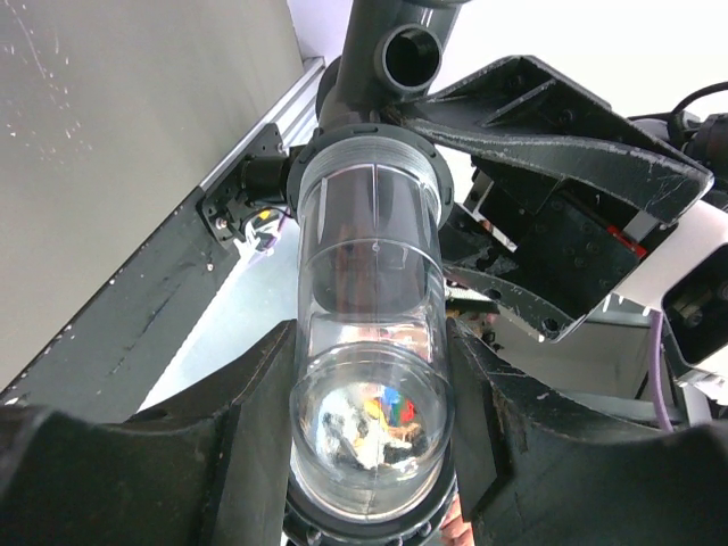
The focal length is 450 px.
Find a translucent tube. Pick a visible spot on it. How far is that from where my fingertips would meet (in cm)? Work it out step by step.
Where the fingertips would meet: at (372, 331), depth: about 14.9 cm
Translucent tube: at (370, 397), depth: about 11.0 cm
Ahead = object depth - fingertip depth = 11.0 - 14.9 = -3.9 cm
Right of the fingertips: about -0.1 cm
Down from the fingertips: about 1.2 cm
Distance = sqrt(ahead^2 + right^2 + down^2) = sqrt((-3.9)^2 + (-0.1)^2 + 1.2^2) = 4.1 cm
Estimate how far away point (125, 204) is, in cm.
40.5
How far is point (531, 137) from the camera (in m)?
0.173
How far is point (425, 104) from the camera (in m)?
0.179
